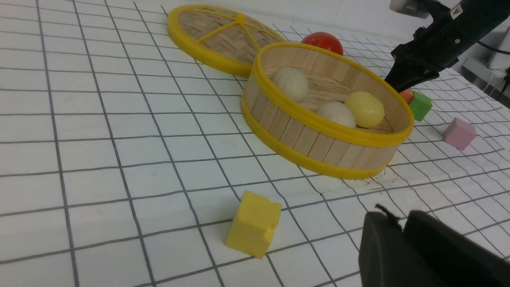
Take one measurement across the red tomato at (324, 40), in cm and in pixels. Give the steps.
Physical span ≈ 5.8 cm
Opposite edges: (307, 35), (342, 46)
Span in pixels = √((342 − 307)² + (46 − 35)²) = 37 px
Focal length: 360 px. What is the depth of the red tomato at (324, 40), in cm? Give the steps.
Depth = focal length × physical span ÷ span in pixels = 360 × 5.8 ÷ 37 = 56.4 cm
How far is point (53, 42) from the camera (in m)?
0.44
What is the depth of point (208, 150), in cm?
38.3
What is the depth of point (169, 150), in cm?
36.3
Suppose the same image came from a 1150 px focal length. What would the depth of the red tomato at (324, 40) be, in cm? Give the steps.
Depth = focal length × physical span ÷ span in pixels = 1150 × 5.8 ÷ 37 = 180.3 cm
